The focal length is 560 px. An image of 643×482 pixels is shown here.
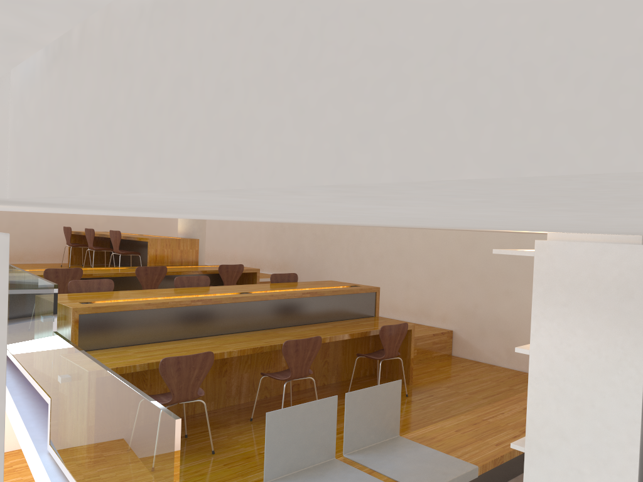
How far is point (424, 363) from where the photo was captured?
646 centimetres

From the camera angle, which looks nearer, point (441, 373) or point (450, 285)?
point (441, 373)

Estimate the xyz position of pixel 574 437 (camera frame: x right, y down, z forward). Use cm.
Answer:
(79, 62, 174)

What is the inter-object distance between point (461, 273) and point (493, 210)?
678 cm

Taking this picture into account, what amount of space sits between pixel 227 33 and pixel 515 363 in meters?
6.68

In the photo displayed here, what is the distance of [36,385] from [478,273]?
480 cm

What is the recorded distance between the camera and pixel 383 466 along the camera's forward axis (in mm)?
2809

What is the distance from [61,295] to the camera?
4376mm

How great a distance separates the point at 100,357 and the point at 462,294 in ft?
14.7

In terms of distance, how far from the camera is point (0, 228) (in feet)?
31.3

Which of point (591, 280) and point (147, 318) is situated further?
point (147, 318)

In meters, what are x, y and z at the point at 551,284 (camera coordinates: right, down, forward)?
(0.74, 0.14, 1.80)

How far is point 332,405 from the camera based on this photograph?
112 inches

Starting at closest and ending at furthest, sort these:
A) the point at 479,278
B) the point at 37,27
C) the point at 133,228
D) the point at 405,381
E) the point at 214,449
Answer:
the point at 37,27, the point at 214,449, the point at 405,381, the point at 479,278, the point at 133,228

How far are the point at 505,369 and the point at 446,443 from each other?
11.3ft

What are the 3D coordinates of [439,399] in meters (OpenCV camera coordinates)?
(1.08, 1.45, 5.10)

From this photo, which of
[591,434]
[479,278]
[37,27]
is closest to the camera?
[37,27]

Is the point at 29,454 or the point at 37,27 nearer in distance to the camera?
the point at 37,27

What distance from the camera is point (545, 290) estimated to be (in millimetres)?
1815

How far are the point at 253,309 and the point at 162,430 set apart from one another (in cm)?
261

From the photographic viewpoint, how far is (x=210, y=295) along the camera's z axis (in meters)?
4.83

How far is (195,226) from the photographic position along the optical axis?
848cm

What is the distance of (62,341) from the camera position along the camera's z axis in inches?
139
